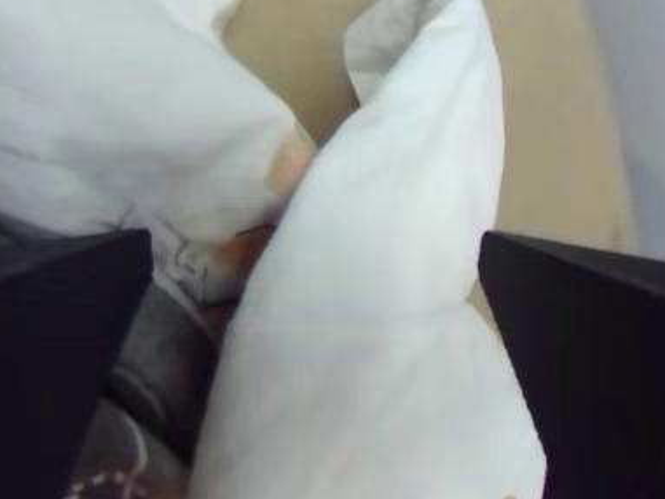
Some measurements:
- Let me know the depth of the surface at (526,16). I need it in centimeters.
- Close to 33.4 centimeters.
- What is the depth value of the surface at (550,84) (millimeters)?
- That's 366 millimeters.
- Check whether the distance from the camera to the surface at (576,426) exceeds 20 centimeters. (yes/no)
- no
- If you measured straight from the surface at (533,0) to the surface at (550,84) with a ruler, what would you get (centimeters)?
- Close to 5.8 centimeters.
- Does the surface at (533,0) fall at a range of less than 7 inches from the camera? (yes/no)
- no
